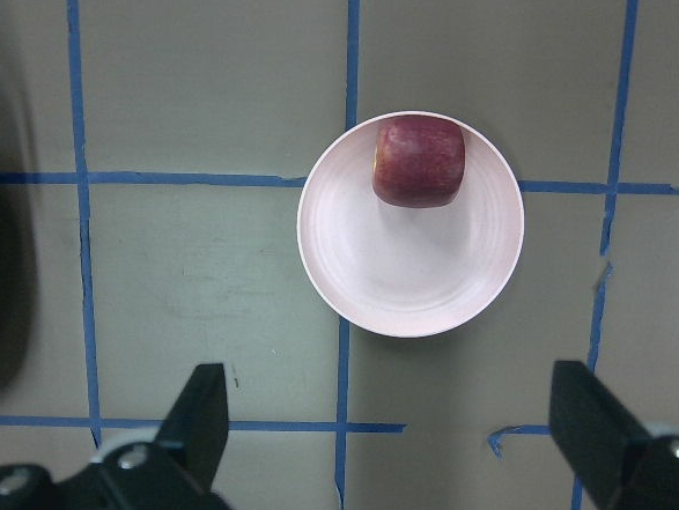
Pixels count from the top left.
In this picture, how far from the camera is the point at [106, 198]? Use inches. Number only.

19.3

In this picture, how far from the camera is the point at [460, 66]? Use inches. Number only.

18.5

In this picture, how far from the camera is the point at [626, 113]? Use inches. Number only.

18.7

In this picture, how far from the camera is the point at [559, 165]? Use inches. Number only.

19.1

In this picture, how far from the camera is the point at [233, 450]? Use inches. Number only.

21.0

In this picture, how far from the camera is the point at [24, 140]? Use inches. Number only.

18.9

